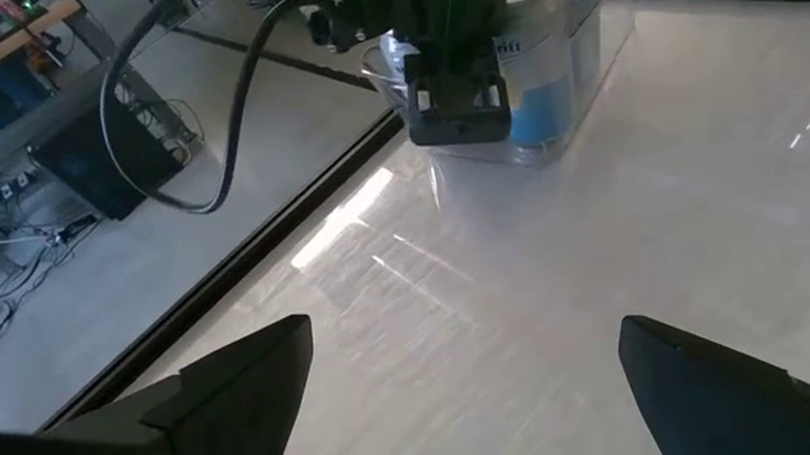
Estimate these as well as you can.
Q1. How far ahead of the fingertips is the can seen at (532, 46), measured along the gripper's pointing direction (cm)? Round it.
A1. It's 24 centimeters.

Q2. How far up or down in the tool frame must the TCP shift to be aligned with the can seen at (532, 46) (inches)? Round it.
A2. Go 3 inches up.

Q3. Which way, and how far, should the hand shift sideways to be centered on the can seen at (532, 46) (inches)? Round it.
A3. Probably 2 inches to the right.

